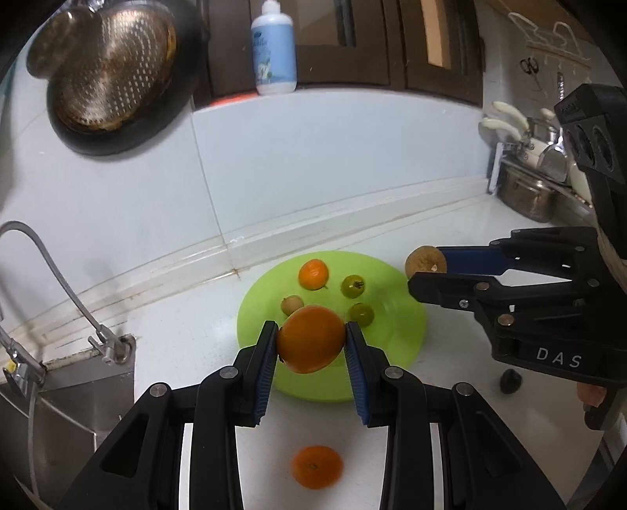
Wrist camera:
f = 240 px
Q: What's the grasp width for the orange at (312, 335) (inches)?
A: Approximately 1.3 in.
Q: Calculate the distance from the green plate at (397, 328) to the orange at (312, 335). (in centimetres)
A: Approximately 18.1 cm.
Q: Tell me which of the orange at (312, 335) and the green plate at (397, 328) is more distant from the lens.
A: The green plate.
